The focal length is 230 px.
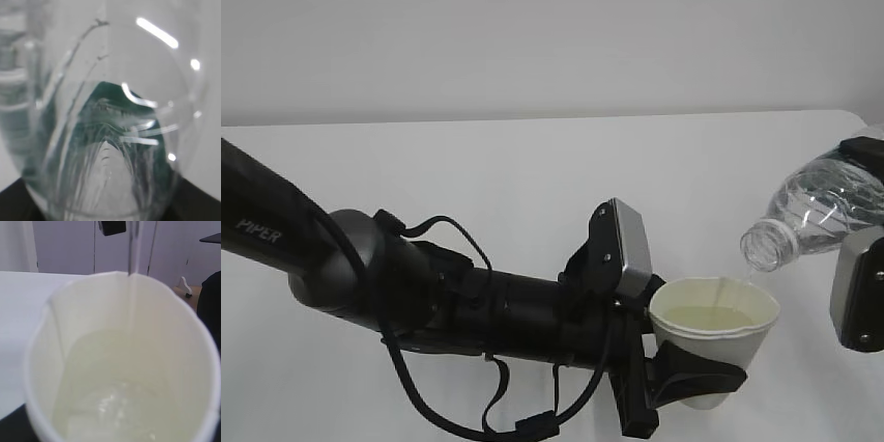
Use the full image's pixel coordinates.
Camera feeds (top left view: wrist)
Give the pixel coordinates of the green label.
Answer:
(113, 119)

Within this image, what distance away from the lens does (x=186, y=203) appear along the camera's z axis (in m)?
0.07

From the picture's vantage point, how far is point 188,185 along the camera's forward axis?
0.256 feet

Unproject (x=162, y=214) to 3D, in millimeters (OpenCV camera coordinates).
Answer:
(16, 33, 73)

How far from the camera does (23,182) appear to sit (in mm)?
81

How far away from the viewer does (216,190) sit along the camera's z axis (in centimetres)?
32.8

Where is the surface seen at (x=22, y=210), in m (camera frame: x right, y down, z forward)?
(-0.024, 0.027, 0.063)

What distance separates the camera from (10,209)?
6.3 cm

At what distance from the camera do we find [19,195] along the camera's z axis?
0.07m

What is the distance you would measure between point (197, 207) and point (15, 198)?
0.176 feet

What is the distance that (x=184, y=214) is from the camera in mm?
62

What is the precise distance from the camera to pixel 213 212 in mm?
63
